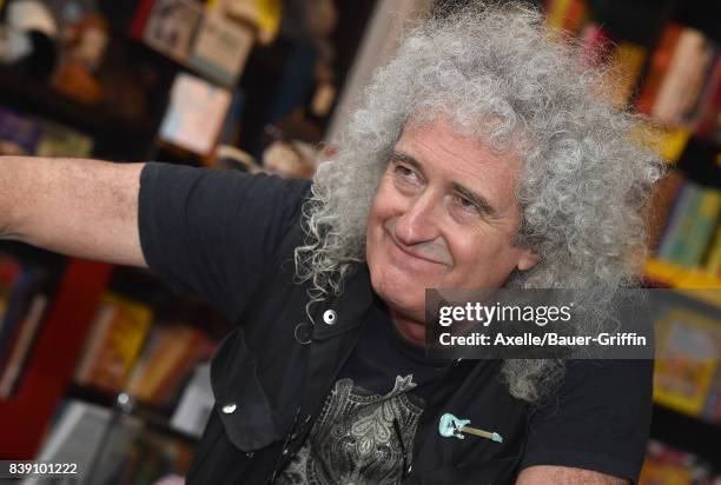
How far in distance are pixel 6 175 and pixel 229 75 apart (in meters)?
1.71

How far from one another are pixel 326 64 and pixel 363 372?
2.06 meters

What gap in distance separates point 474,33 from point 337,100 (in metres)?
1.86

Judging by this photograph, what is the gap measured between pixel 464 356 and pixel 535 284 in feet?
0.63

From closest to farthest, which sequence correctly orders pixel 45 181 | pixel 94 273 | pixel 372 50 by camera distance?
pixel 45 181 → pixel 94 273 → pixel 372 50

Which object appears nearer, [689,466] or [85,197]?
[85,197]

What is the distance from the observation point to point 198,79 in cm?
290

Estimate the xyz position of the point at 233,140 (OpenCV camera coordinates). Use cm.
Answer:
(-44, -35, 315)

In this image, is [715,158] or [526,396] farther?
[715,158]

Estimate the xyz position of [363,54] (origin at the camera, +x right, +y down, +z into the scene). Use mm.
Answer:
(11, -693, 3365)

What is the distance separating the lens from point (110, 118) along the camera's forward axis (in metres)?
2.65

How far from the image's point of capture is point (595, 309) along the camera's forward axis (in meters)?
1.56

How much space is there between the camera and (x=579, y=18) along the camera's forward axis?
10.2ft

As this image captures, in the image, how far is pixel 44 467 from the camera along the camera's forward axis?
75.4 inches

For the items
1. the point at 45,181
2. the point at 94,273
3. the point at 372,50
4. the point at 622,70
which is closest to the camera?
the point at 45,181

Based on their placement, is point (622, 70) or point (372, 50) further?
point (372, 50)

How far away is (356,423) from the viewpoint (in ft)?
5.00

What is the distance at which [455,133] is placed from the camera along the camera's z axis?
1.42m

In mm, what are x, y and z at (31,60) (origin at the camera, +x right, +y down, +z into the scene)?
(-871, -481, 2414)

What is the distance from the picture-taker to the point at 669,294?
304 cm

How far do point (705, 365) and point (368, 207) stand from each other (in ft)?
6.48

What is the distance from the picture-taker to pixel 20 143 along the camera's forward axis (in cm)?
256

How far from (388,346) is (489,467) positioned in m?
0.26
